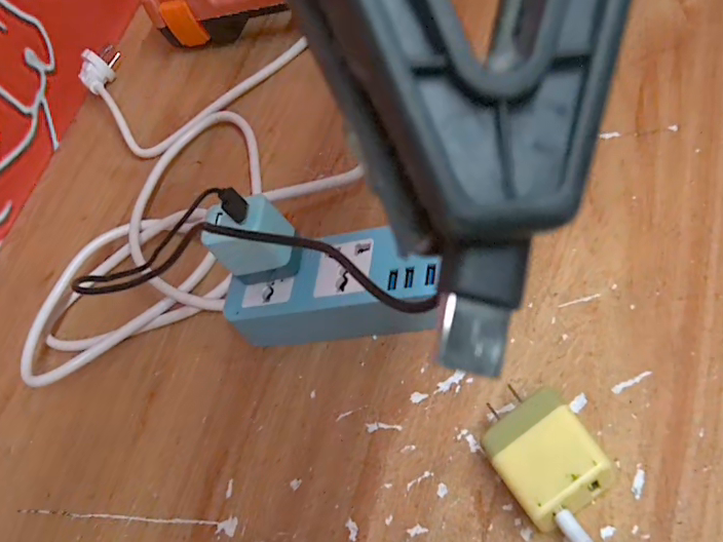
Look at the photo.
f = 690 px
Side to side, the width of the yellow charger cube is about 4.0 cm.
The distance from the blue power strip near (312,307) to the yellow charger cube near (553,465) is 16.1 cm.
